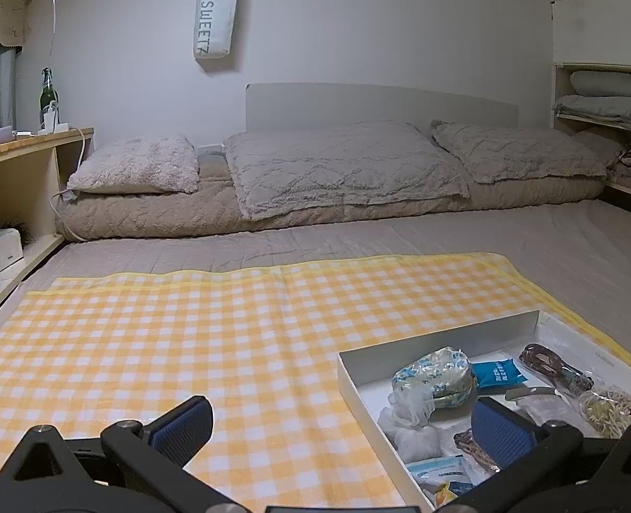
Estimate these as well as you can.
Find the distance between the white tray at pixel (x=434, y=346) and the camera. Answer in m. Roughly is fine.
Approx. 0.45 m.
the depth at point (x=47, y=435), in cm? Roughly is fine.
Approx. 8 cm.
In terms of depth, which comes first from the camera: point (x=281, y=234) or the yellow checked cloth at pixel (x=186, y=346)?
The yellow checked cloth at pixel (x=186, y=346).
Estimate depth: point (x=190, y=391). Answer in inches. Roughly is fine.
Approx. 17 in.
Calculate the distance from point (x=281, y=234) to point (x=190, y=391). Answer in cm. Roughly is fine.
Approx. 60 cm.
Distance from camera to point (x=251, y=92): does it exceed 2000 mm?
Nope.
